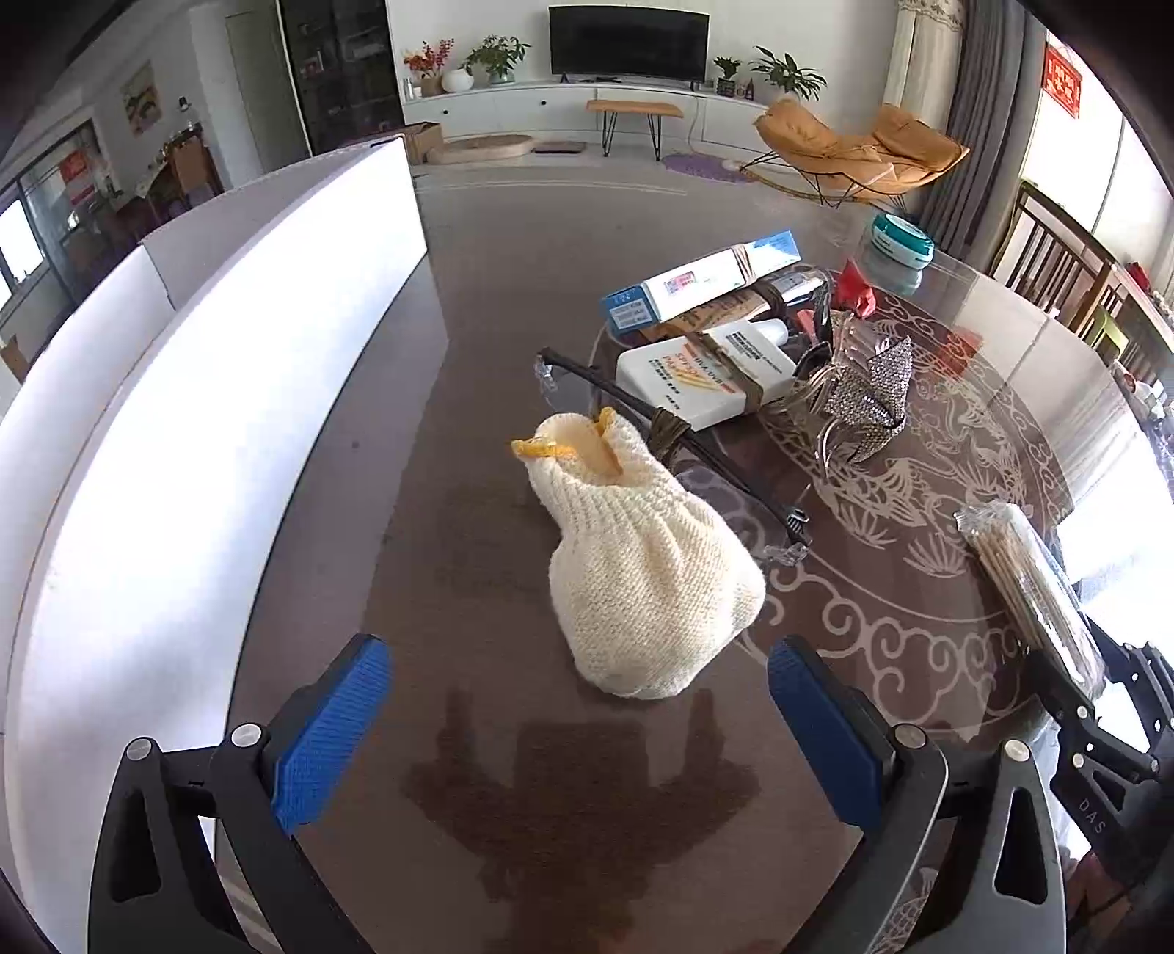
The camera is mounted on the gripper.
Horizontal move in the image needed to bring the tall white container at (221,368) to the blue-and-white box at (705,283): right.
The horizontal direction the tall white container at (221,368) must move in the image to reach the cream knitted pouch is right.
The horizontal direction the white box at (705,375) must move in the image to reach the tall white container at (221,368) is left.
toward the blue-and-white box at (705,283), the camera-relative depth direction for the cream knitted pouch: farther
